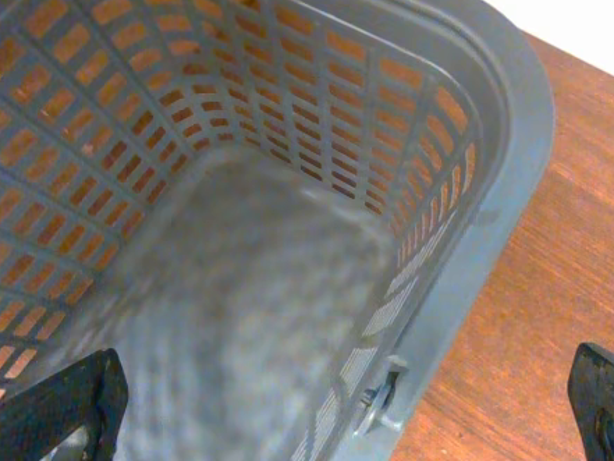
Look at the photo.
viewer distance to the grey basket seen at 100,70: 0.34 m
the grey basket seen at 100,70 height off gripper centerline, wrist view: Up by 0.02 m
